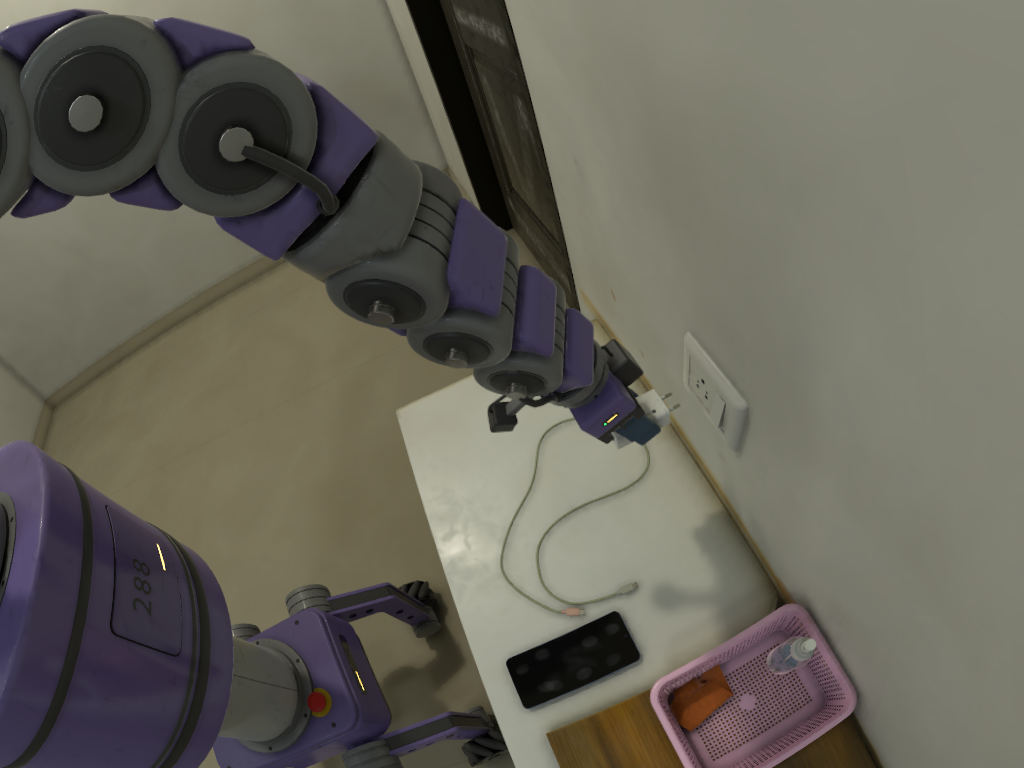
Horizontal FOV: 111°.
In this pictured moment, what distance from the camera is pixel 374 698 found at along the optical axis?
0.73m

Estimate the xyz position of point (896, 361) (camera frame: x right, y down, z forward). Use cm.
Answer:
(22.8, -1.3, 25.6)

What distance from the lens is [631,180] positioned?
0.52 meters

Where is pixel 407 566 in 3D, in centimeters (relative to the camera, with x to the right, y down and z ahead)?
(-25.2, 44.1, 120.7)

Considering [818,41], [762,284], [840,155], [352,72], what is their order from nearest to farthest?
[818,41] < [840,155] < [762,284] < [352,72]

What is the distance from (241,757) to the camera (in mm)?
625

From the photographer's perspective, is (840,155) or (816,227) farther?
(816,227)

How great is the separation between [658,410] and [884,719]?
43.8 cm

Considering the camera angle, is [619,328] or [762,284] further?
[619,328]

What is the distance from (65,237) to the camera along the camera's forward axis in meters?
1.64

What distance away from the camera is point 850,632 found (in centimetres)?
41.9

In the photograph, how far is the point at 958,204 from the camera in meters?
0.17

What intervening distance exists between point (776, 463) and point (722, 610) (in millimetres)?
248

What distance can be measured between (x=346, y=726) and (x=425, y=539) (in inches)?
24.18

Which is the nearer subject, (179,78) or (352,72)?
(179,78)

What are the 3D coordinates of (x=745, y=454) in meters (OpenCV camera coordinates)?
(0.260, 0.078, 0.545)

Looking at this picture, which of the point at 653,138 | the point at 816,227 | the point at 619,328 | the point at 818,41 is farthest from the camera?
the point at 619,328

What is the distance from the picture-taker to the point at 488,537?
29.45 inches

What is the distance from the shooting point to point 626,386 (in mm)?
496

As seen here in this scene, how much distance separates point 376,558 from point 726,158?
1.19 m

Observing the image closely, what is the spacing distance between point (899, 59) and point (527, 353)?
296 millimetres

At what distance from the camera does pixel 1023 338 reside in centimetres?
15.7

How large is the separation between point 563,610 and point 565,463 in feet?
0.74
